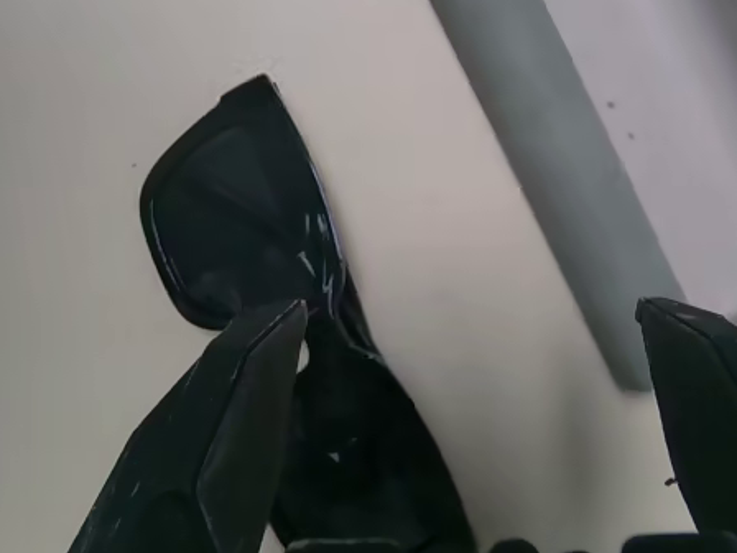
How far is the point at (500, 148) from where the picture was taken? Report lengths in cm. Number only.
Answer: 20.1
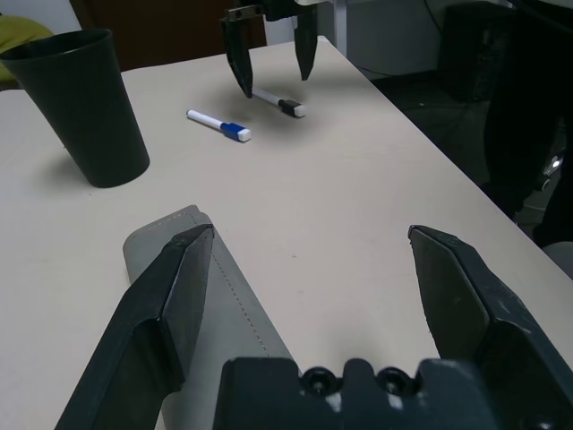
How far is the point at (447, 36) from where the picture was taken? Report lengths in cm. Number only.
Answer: 243.4
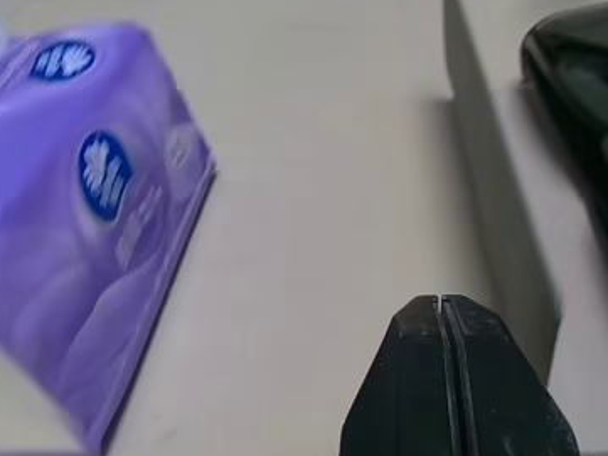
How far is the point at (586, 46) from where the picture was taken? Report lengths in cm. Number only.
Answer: 21.0
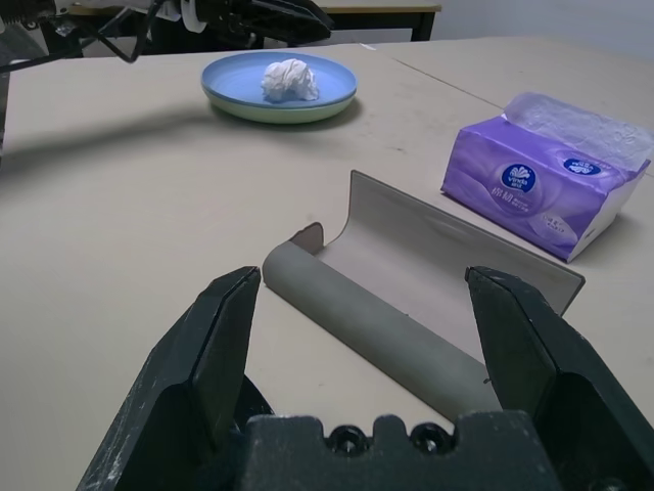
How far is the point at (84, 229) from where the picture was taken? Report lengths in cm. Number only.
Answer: 27.7
